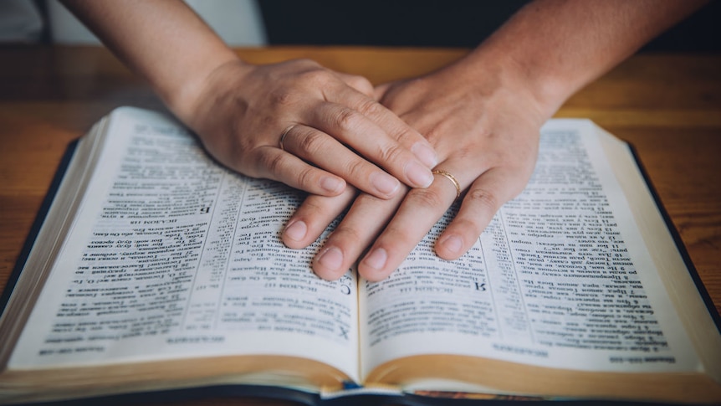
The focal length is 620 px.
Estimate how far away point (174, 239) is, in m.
0.334
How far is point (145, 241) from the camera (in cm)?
33.3
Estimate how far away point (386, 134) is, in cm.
35.1
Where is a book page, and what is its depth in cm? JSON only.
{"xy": [182, 264], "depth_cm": 31.8}
